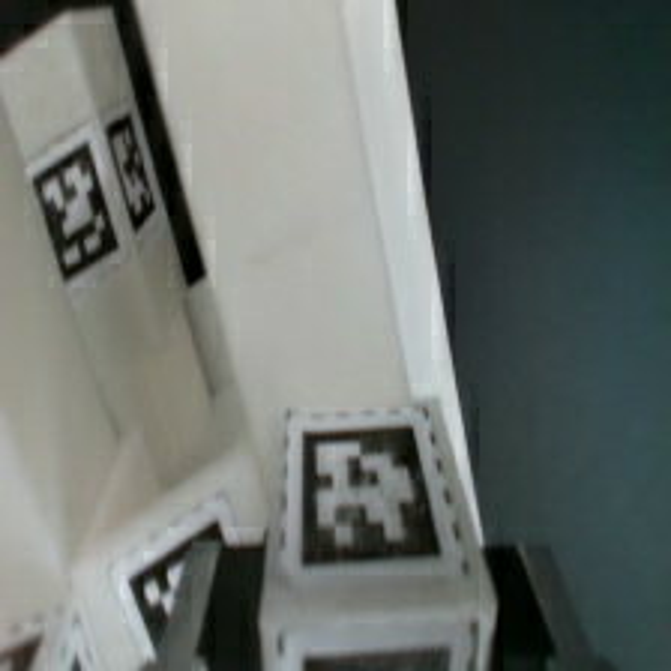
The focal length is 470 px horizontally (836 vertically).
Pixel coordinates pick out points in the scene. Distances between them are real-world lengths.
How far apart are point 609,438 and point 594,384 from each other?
1.8 centimetres

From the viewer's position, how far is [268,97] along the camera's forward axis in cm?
7.6

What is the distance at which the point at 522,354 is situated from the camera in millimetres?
199

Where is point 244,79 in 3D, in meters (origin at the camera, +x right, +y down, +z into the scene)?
(-0.015, -0.022, 0.075)

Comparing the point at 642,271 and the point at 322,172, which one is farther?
the point at 642,271

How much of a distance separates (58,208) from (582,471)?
212mm

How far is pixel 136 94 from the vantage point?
0.17 metres

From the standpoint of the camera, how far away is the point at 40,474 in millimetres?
90

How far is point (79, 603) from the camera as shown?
0.09 metres

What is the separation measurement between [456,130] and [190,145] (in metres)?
0.12

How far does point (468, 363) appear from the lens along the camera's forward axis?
19.8 cm

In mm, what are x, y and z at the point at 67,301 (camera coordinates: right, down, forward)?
(-63, -4, 109)

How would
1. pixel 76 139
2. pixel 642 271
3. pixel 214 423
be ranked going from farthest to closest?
pixel 642 271 > pixel 214 423 > pixel 76 139

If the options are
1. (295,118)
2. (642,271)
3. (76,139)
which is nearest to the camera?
(295,118)

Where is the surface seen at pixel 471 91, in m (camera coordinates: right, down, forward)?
(0.049, -0.050, 0.176)

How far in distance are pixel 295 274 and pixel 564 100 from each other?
5.53 inches

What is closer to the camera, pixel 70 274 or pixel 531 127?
pixel 70 274

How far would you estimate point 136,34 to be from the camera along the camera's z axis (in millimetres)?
166

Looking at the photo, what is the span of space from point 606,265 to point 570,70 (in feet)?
0.16

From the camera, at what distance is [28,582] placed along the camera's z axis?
0.09m

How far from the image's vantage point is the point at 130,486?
0.363ft

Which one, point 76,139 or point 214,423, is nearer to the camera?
point 76,139
